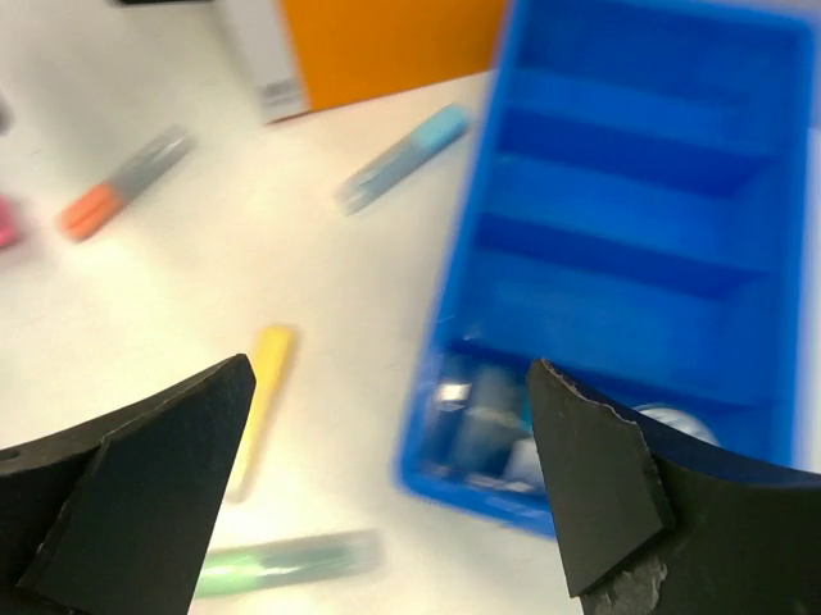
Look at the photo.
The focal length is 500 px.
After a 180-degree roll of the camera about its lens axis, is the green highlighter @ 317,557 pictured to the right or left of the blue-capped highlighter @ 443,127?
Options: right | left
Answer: right
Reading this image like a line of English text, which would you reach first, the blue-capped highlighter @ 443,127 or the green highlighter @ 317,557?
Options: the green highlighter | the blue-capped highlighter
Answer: the green highlighter
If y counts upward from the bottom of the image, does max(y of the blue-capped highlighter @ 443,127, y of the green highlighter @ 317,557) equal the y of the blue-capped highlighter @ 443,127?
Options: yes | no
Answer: yes
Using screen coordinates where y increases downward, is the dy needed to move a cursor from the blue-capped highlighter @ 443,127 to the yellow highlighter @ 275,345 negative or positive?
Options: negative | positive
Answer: positive
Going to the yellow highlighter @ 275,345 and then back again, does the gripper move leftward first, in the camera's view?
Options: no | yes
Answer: yes
